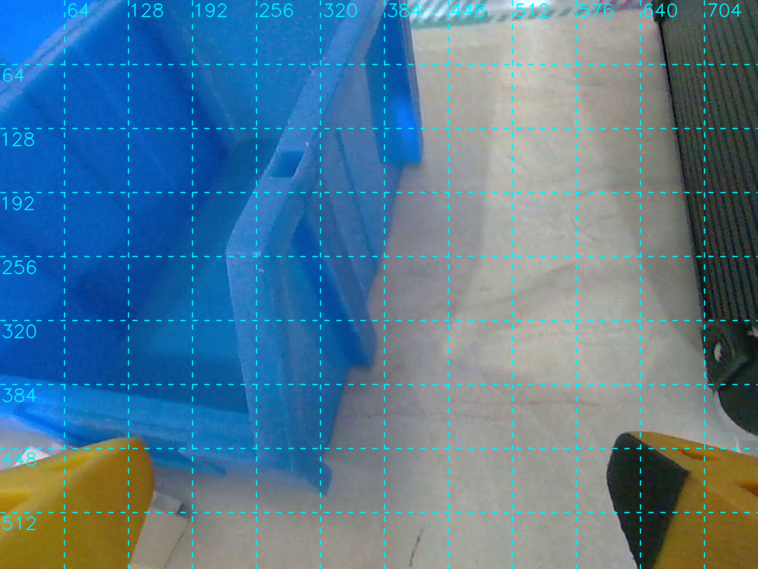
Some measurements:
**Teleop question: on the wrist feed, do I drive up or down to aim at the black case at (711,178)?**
Up

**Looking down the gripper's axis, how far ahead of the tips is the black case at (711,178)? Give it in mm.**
About 118 mm

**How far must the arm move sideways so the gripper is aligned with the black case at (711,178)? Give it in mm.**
134 mm to the right

